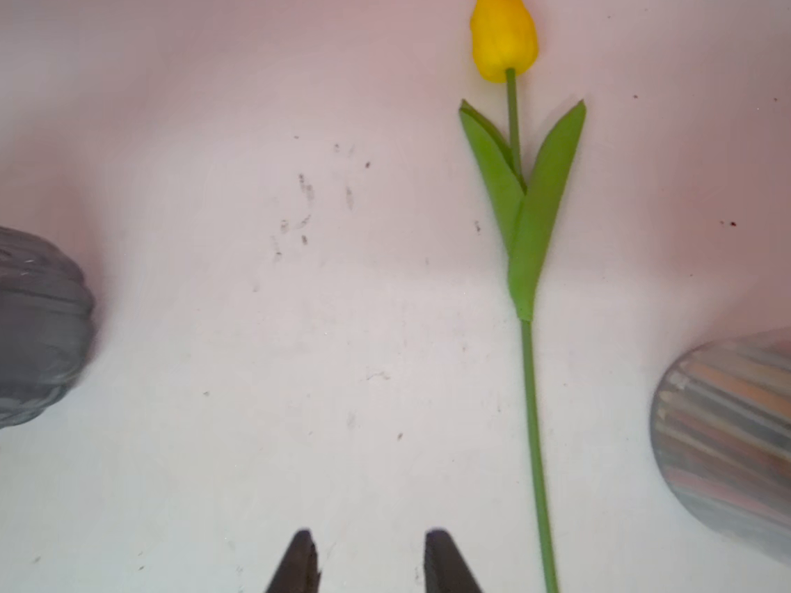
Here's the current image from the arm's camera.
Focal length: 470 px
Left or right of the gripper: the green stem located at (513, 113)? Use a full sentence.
Horizontally, the green stem located at (513, 113) is offset from the gripper to the right.

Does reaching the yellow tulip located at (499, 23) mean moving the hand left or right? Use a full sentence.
To center on the yellow tulip located at (499, 23), the arm must translate right.

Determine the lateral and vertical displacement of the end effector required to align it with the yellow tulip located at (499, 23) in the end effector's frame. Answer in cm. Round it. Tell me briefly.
You'd move 7 cm right and 10 cm up.

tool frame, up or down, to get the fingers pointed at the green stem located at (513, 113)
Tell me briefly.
Move up.

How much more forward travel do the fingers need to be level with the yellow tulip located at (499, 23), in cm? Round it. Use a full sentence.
Measured along the approach axis, the fingertips are short of the yellow tulip located at (499, 23) by 23 cm.

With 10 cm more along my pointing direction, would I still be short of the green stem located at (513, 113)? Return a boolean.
True

